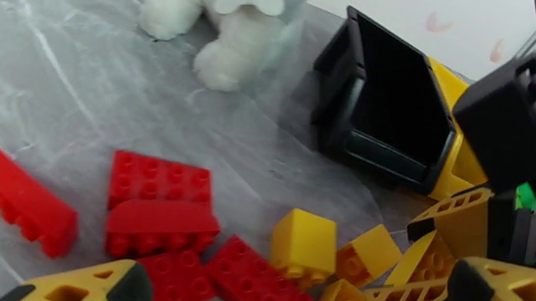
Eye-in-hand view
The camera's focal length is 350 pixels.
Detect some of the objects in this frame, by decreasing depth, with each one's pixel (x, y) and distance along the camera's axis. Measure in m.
black plastic bin: [381, 109], 0.422 m
yellow toy brick: [368, 256], 0.219 m
yellow toy brick: [303, 244], 0.201 m
yellow toy brick: [462, 220], 0.192 m
yellow toy brick: [429, 258], 0.190 m
red toy brick: [134, 176], 0.185 m
red toy brick: [135, 227], 0.153 m

